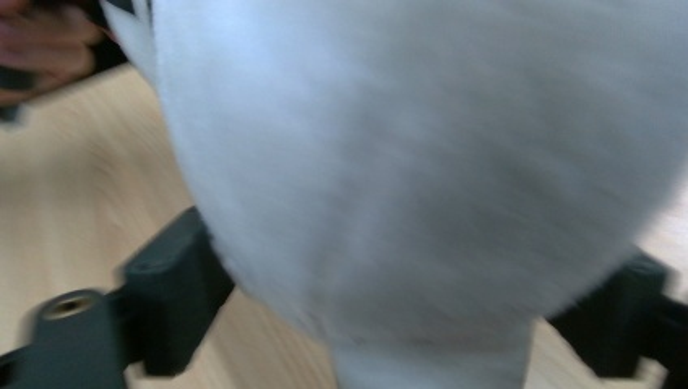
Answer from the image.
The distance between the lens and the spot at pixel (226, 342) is 19.1cm.
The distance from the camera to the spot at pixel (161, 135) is 32.8cm.
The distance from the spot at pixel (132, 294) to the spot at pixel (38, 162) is 35.9cm.
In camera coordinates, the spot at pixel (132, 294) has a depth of 6.1cm.
